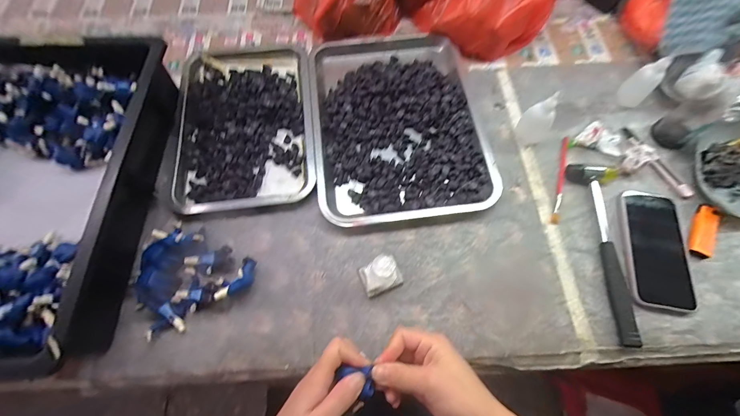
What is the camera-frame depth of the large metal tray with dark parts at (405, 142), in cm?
50.9
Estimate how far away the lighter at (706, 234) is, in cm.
43.6
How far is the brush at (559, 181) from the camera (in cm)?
47.7
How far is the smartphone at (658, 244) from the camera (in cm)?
42.9
